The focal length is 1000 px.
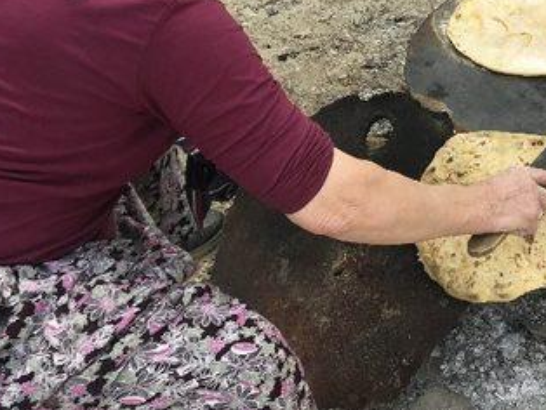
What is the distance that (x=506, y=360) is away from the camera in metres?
2.68

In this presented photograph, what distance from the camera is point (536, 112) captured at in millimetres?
2553

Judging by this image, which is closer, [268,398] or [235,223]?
[268,398]

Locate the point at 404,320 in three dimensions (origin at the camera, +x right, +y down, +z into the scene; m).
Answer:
(0.33, 0.29, 2.52)

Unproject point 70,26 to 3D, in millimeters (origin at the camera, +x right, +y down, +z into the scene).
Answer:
(-318, -282, 1601)

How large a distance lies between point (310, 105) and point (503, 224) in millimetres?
1686

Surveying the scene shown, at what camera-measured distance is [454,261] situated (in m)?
2.42

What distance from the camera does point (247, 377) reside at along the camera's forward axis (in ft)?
5.92

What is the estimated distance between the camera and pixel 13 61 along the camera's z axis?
1644mm

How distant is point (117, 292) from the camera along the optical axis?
1846 mm

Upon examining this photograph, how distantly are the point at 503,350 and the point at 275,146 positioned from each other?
129 cm

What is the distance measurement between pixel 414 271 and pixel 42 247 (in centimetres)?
105

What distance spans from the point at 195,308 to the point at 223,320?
0.06m

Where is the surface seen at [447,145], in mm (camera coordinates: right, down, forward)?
(443, -151, 2511)

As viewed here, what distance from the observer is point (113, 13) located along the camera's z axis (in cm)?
159

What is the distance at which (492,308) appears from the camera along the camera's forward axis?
2768 mm

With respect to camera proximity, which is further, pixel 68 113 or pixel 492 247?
pixel 492 247

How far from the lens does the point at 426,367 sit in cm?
273

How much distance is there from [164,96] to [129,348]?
455mm

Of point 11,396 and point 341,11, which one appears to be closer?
point 11,396

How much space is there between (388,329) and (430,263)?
0.20 metres

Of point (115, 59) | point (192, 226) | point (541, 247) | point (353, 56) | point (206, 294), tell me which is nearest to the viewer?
point (115, 59)

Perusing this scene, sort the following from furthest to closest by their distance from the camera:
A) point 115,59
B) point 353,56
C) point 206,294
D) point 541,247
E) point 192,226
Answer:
point 353,56, point 192,226, point 541,247, point 206,294, point 115,59
